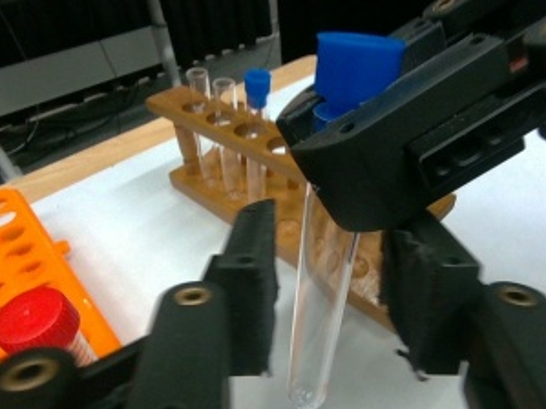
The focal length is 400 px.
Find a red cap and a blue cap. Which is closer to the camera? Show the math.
Red cap: at (37, 320), depth ~ 11.4 cm
Blue cap: at (360, 57), depth ~ 7.2 cm
Comparison: 7.2 < 11.4
Closer to the camera: blue cap
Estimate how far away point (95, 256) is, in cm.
30.4
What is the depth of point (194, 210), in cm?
33.8
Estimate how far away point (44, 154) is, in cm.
168.6
